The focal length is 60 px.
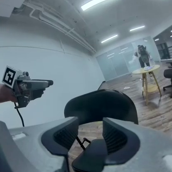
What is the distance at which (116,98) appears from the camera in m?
0.247

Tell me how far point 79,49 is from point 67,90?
2447 millimetres

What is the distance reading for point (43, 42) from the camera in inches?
49.06

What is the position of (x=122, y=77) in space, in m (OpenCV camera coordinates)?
(2.572, -0.611, 4.006)

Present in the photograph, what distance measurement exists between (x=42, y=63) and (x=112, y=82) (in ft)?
13.093

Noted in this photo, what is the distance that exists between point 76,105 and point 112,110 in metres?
0.190

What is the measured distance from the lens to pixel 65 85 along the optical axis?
1.594 meters

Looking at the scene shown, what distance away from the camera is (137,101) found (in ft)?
3.862

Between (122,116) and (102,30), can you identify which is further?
(102,30)

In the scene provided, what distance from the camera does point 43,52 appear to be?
1222 millimetres

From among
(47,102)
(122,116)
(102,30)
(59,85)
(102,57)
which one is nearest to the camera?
(122,116)

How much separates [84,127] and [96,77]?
323.9 cm

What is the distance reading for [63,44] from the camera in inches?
77.99

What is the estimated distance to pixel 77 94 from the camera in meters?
1.883

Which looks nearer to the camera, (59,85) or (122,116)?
(122,116)

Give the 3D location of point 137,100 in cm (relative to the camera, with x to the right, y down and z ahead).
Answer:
(123.9, 35.1, 122.3)

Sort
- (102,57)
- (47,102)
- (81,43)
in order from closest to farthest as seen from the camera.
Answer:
(47,102) → (81,43) → (102,57)

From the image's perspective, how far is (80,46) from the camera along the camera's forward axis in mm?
3298

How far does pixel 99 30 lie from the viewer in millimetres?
3208

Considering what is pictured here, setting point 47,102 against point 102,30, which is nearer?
point 47,102

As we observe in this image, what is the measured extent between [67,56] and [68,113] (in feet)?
6.881

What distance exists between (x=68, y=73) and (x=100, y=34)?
13.305 feet

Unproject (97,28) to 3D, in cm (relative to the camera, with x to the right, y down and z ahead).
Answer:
(60.8, -352.1, 295.2)
